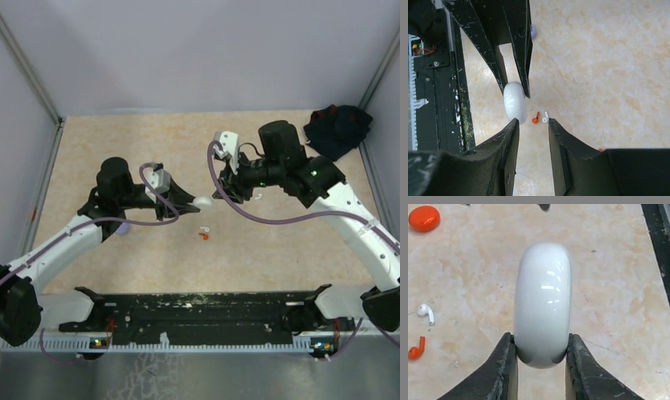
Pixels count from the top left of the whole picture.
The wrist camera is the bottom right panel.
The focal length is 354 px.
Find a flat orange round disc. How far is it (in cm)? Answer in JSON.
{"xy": [424, 218], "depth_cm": 54.8}
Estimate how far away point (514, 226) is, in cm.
55.1
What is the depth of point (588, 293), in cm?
46.4
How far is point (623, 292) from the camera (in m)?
0.461
